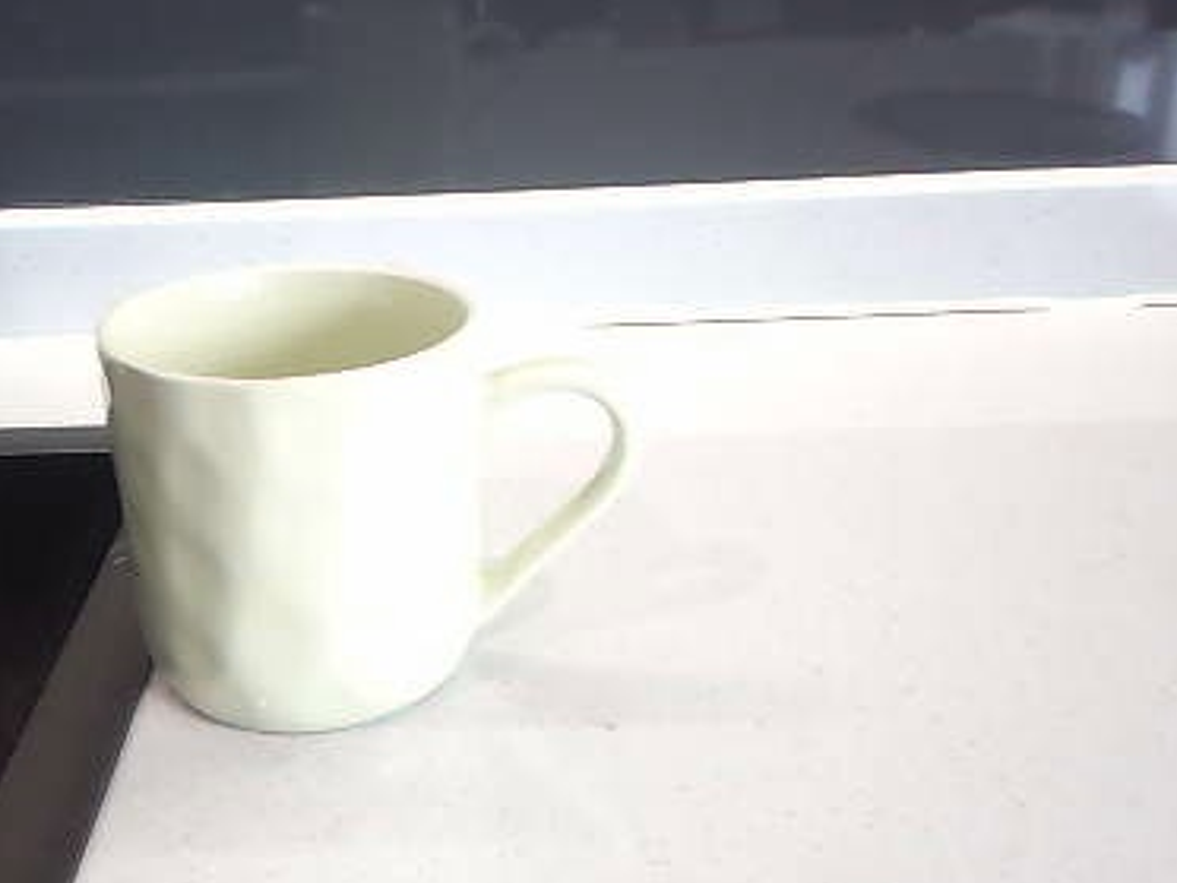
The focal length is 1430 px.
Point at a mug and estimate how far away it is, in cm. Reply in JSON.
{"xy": [298, 406], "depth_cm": 29.9}
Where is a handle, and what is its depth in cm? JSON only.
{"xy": [552, 375], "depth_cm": 34.9}
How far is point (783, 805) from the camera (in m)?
0.309
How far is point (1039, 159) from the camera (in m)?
0.609
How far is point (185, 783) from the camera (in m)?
0.324
